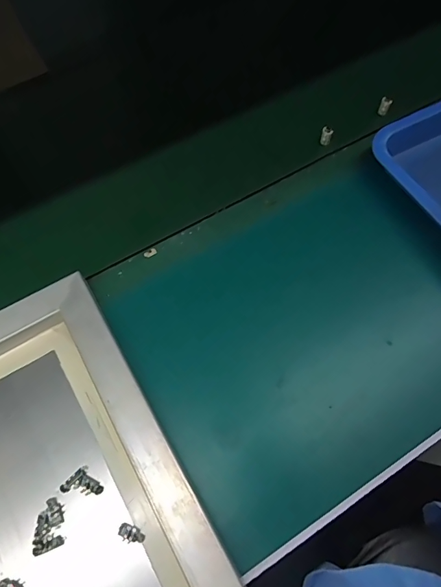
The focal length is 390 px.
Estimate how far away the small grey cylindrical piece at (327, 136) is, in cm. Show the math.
Opposite edges: (329, 127), (322, 146)
Actual size ≈ 2.9 cm
Apparent size = sqrt((329 - 322)^2 + (146 - 127)^2) = 20 px
Depth = focal length * actual size / apparent size = 390 * 2.9 / 20 = 56.5 cm
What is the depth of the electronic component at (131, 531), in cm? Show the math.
Opposite edges: (118, 530), (145, 538)
Actual size ≈ 2.5 cm
Apparent size = sqrt((145 - 118)^2 + (538 - 530)^2) = 28 px
Depth = focal length * actual size / apparent size = 390 * 2.5 / 28 = 34.8 cm
